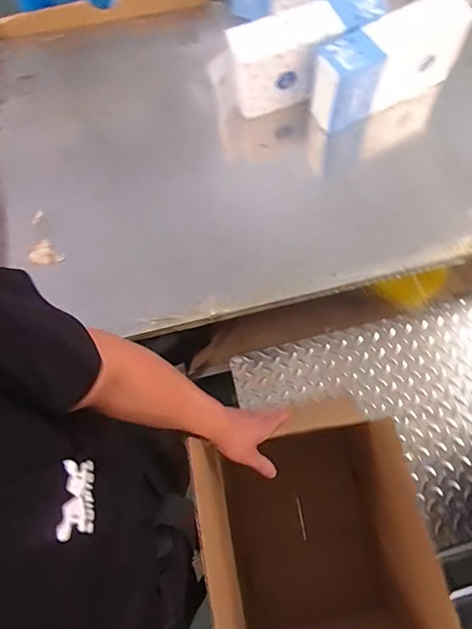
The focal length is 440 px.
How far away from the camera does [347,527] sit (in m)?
0.940

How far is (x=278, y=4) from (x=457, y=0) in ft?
1.238

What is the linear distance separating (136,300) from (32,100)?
0.564 metres

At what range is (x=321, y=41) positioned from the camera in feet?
2.513

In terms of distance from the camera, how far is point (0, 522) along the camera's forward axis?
9.49 inches

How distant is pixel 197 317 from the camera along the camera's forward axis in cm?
78.2

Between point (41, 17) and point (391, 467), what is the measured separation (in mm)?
1133

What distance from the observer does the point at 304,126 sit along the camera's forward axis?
38.08 inches

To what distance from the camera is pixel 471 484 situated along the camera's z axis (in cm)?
95.4

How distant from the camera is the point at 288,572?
94.1cm

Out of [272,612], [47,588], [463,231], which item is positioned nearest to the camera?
[47,588]

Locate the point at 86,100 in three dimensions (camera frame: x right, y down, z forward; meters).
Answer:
(-0.342, -0.499, 0.992)

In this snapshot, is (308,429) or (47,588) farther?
(308,429)

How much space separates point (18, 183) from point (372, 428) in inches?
31.47

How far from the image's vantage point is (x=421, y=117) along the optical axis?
951 mm

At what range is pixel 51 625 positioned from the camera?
269 mm

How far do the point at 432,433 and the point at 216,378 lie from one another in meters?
0.634

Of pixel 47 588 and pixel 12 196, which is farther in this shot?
pixel 12 196

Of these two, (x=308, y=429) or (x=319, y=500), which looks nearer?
(x=308, y=429)

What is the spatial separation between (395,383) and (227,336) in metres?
0.528

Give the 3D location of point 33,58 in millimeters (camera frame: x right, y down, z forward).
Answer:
(-435, -557, 927)

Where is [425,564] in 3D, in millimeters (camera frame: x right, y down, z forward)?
(251, 326, 592)

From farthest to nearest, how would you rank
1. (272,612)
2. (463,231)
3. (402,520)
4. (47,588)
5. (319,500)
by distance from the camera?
(319,500)
(272,612)
(463,231)
(402,520)
(47,588)
